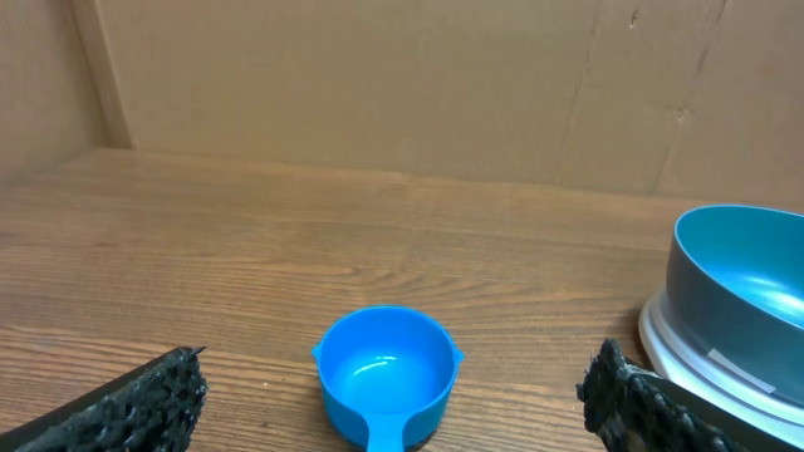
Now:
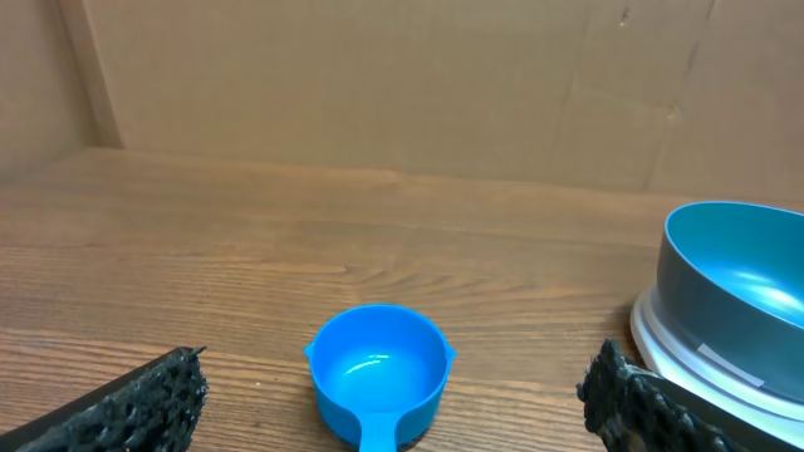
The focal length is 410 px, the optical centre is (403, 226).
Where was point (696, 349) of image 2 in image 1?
[706, 354]
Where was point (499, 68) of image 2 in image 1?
[507, 70]
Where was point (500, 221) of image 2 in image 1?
[507, 223]
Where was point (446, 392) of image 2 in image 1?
[453, 394]
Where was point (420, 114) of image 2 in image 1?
[427, 116]
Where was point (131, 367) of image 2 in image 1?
[136, 366]
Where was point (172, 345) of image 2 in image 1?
[177, 345]
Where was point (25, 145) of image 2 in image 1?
[38, 145]
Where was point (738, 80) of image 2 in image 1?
[749, 83]
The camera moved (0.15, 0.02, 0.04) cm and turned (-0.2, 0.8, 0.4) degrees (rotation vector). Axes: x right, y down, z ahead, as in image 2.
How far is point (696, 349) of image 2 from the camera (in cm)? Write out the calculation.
In image 1: (706, 354)
Lens distortion: small
With the camera's turn undone = (706, 354) rotated by (0.2, -0.8, -0.4) degrees = (698, 349)
Parallax in x = 698 - 696 = 2 px, too small to triangulate
Depth by eye ≈ 27.1 cm
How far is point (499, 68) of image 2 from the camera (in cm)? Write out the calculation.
In image 1: (507, 70)
Lens distortion: small
With the camera's turn undone = (507, 70) rotated by (0.2, -0.8, -0.4) degrees = (500, 68)
Parallax in x = 500 - 499 = 1 px, too small to triangulate
Depth by eye ≈ 54.0 cm
